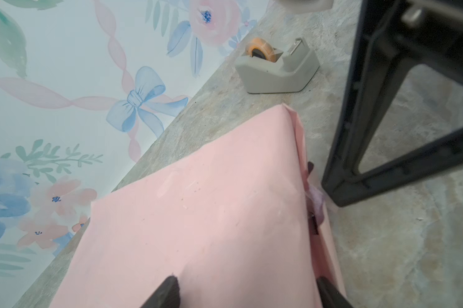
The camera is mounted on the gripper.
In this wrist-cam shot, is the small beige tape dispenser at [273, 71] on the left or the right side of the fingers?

Right.

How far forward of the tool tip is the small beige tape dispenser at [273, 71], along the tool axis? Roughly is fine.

9 inches.

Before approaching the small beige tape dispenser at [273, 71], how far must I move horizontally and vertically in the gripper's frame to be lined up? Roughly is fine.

1 inch right, 3 inches up.

